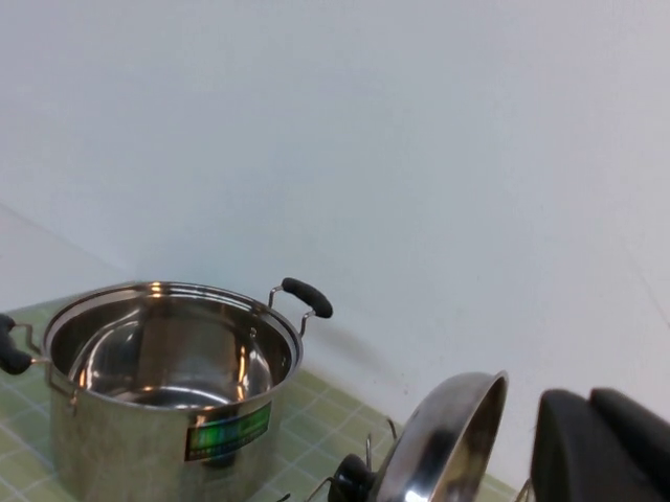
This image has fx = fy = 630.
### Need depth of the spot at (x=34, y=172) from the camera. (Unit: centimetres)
102.6 centimetres.

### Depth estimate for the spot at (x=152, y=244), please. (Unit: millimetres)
907 millimetres.

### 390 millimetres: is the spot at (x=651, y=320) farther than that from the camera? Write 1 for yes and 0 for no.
1

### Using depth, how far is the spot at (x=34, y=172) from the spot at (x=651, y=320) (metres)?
0.914 metres.

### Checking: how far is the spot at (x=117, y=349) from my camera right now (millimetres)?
643 millimetres.

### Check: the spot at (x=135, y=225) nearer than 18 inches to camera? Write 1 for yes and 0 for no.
0

